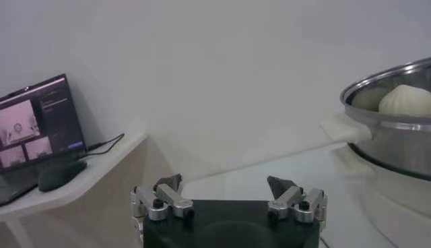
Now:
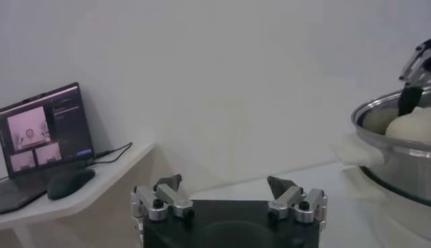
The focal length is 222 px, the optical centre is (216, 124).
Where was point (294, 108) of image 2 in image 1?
[285, 93]
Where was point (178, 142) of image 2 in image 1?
[170, 131]
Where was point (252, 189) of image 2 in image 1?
[246, 174]
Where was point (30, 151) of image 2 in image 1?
[20, 147]
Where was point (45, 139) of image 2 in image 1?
[34, 133]
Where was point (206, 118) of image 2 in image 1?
[198, 106]
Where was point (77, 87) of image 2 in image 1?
[65, 78]
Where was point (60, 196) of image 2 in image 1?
[51, 188]
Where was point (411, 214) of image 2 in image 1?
[398, 187]
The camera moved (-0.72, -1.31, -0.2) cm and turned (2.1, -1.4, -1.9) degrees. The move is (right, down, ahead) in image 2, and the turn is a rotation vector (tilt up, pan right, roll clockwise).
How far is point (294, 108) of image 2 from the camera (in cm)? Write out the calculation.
In image 1: (285, 93)
Lens distortion: small
Corrected for the turn = (285, 93) rotated by (-2.1, 1.4, 1.9) degrees = (292, 103)
Disparity in y = 103 - 108 = -5 px, too small to triangulate
Estimated depth ≈ 63.3 cm
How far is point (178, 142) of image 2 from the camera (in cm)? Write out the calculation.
In image 1: (170, 131)
Lens distortion: small
Corrected for the turn = (170, 131) rotated by (-2.1, 1.4, 1.9) degrees = (175, 138)
Disparity in y = 138 - 142 = -4 px, too small to triangulate
Estimated depth ≈ 70.4 cm
